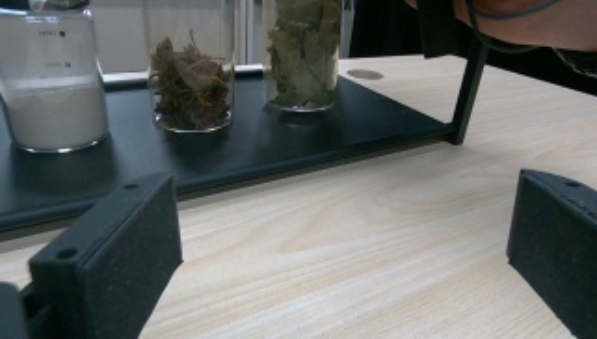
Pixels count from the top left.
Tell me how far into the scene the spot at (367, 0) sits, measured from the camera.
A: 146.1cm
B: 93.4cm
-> A
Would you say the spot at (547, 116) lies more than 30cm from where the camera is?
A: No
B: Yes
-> B
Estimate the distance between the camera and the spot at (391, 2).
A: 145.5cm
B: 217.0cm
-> A
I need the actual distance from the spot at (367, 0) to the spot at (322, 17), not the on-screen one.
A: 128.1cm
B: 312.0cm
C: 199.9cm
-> A
